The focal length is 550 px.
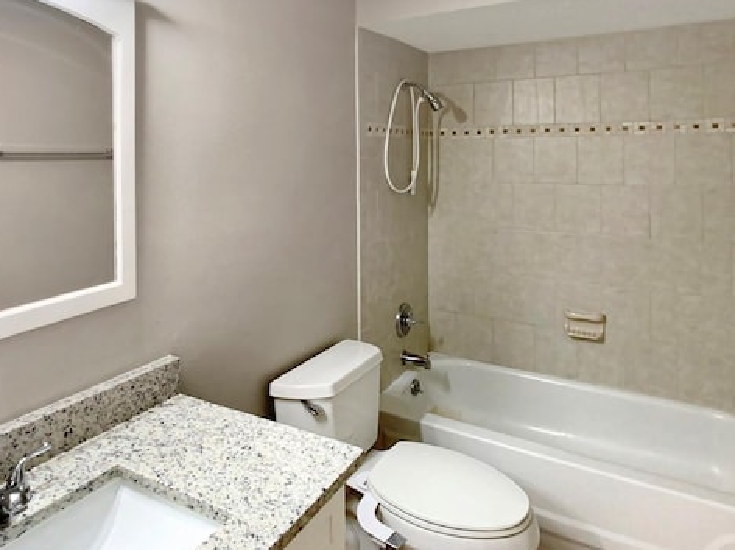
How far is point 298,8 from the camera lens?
73.2 inches

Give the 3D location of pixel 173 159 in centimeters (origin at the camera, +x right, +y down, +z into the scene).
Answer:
(-51, -30, 142)

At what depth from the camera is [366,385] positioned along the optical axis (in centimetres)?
192

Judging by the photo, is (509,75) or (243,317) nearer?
(243,317)

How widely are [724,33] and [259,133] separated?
1894mm

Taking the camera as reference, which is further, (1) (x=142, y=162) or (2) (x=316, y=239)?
(2) (x=316, y=239)

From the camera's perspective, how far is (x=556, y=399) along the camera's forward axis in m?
2.64

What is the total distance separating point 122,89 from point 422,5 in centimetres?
126

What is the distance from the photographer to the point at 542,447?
208 centimetres

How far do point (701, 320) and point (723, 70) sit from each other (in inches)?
40.1

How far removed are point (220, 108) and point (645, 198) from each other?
187 centimetres

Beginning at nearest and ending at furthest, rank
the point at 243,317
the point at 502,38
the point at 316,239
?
the point at 243,317 → the point at 316,239 → the point at 502,38

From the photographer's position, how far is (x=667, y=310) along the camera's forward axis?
2.46m

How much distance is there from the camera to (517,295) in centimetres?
278

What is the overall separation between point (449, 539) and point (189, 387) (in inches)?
32.9

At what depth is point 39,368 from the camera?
113 cm

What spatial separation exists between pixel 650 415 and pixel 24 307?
2.47 metres

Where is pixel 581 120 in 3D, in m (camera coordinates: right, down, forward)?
(0.97, -0.70, 2.53)

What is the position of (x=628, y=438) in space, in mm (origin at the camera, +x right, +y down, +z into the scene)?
(1187, 748, 2500)

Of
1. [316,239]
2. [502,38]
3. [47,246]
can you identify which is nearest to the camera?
[47,246]

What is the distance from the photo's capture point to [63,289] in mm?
1176

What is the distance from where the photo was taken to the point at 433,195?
2.91 metres

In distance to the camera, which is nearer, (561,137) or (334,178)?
(334,178)
